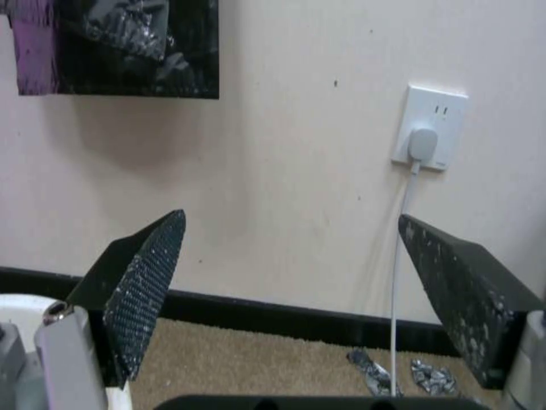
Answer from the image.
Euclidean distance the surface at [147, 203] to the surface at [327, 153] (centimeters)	32.1
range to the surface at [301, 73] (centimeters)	41.5
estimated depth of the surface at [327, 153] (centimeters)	45.4
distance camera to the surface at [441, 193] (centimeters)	47.2
